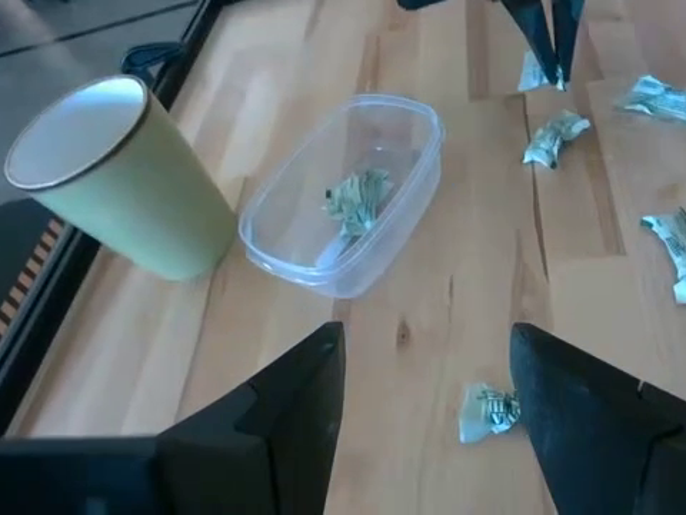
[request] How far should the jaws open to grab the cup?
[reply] About 8.6 cm.
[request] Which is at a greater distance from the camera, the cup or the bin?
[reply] The bin.
